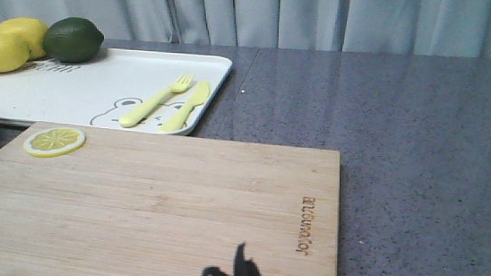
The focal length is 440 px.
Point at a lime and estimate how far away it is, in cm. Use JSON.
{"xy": [73, 39], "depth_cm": 65.7}
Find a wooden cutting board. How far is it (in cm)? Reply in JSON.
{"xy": [89, 242], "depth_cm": 32.5}
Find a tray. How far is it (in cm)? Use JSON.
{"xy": [91, 93], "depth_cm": 59.2}
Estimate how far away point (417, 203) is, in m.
0.385
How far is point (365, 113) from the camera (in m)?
0.540
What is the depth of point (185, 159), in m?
0.420
